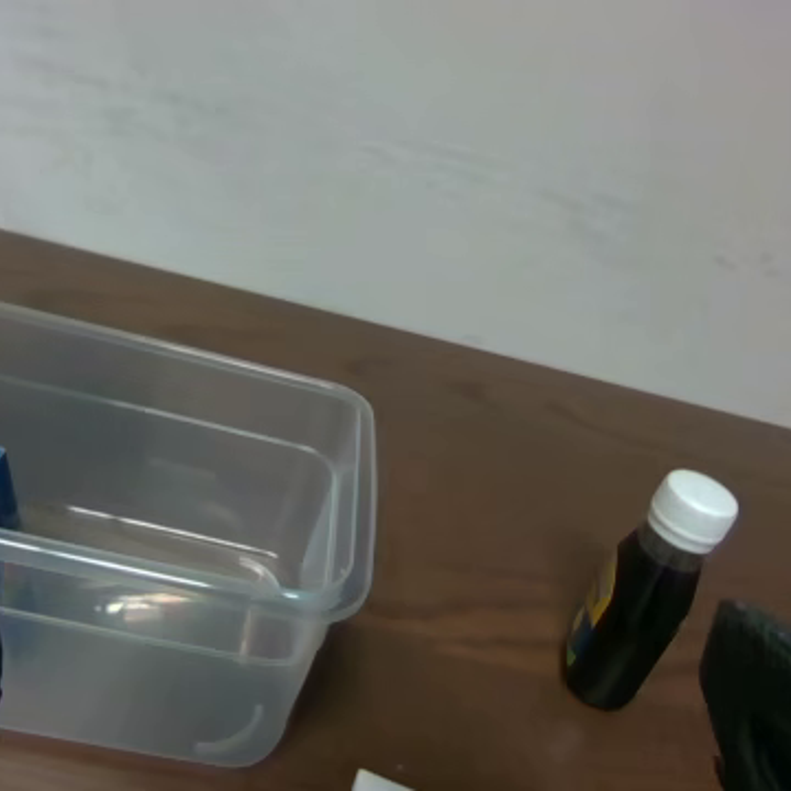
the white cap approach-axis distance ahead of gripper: 16 cm
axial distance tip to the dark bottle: 16 cm
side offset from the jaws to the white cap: 13 cm right
